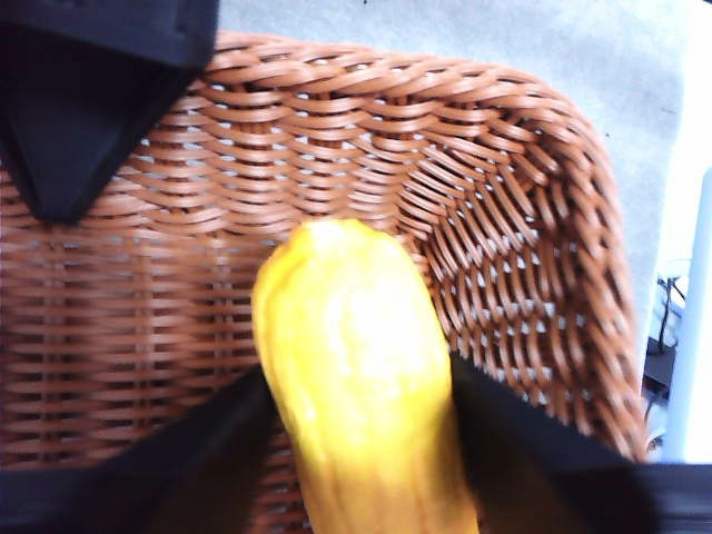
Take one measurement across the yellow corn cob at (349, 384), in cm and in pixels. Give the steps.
Physical size ~ 3.8 cm
Edges: (275, 398), (449, 367)
Size in pixels = sqrt((449 - 275)**2 + (398 - 367)**2) = 177 px
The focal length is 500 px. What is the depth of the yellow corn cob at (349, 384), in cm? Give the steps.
Distance from the camera = focal length * physical size / size in pixels = 500 * 3.8 / 177 = 10.7 cm
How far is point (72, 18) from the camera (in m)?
0.113
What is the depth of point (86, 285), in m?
0.182
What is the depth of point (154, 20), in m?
0.118
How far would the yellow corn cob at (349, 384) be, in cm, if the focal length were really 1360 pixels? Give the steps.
Distance from the camera = focal length * physical size / size in pixels = 1360 * 3.8 / 177 = 29.2 cm
